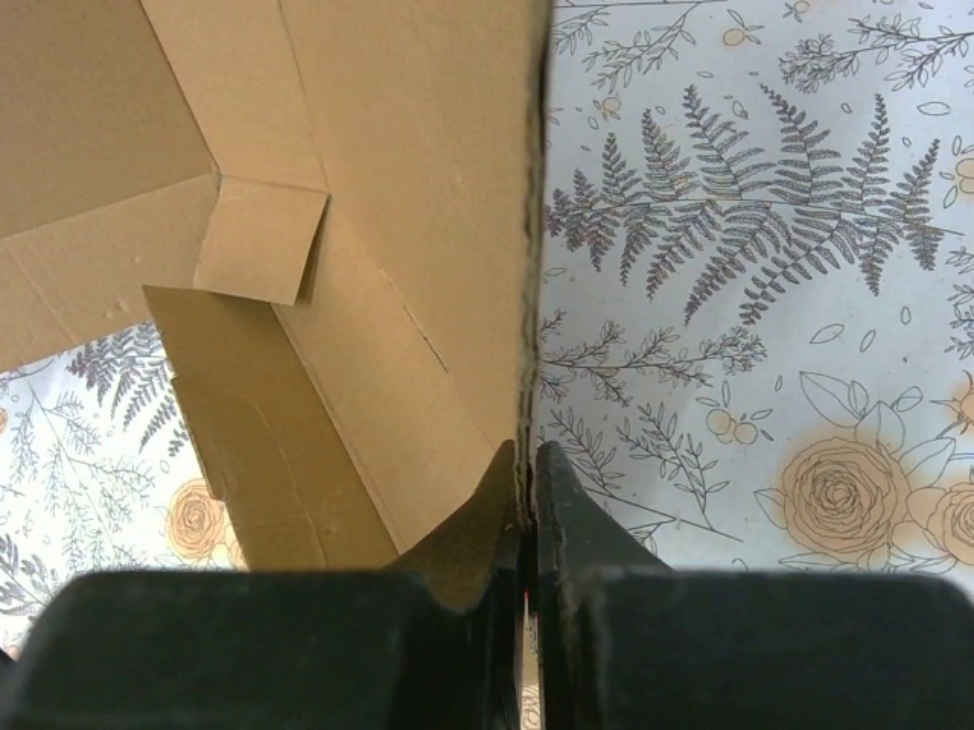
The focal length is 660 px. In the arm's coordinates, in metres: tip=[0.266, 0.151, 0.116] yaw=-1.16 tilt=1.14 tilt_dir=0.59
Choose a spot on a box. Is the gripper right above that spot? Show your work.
Box: at (137, 143)
Where the gripper would land: (639, 481)
Error right in the image ≈ -0.193 m
Error up in the image ≈ 0.142 m
Image right, in the arm's axes = (cos(yaw), sin(yaw)) = (cos(-1.16), sin(-1.16)) = (0.399, -0.917)
Image up, in the arm's axes = (-sin(yaw), cos(yaw)) = (0.917, 0.399)
Move = error right · image right + error up · image up = -0.193 · (0.399, -0.917) + 0.142 · (0.917, 0.399) = (0.053, 0.234) m
New position = tip + move = (0.266, 0.151) + (0.053, 0.234) = (0.319, 0.385) m
Length of the move = √(0.053² + 0.234²) = 0.240 m
Lined up (within 0.02 m)? 0.240 ≥ 0.02, so no
